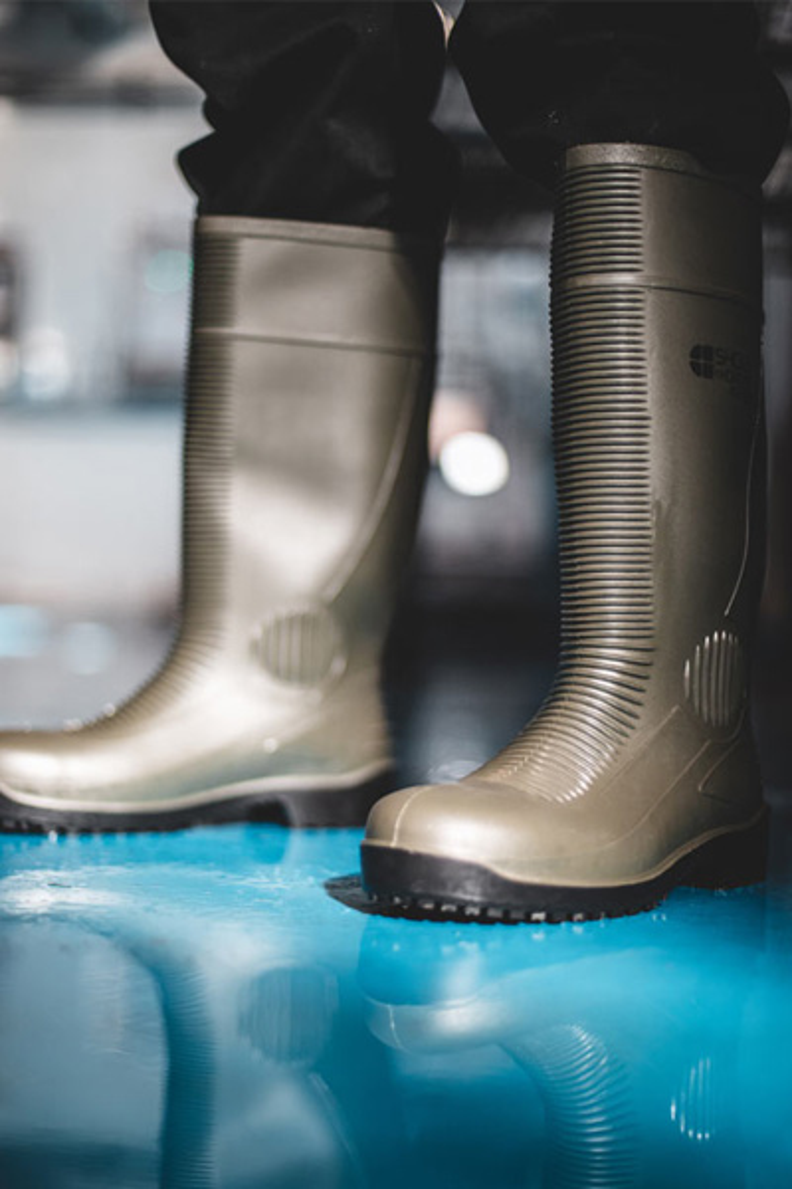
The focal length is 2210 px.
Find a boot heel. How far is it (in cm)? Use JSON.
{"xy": [731, 859], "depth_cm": 112.1}
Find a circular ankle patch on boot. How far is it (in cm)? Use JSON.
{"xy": [717, 680], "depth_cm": 111.4}
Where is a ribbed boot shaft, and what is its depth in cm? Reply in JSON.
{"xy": [622, 450], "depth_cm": 108.2}
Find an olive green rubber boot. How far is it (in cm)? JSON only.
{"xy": [624, 573], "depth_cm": 108.4}
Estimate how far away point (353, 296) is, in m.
1.302
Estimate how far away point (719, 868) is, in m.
1.118
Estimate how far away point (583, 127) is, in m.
1.076
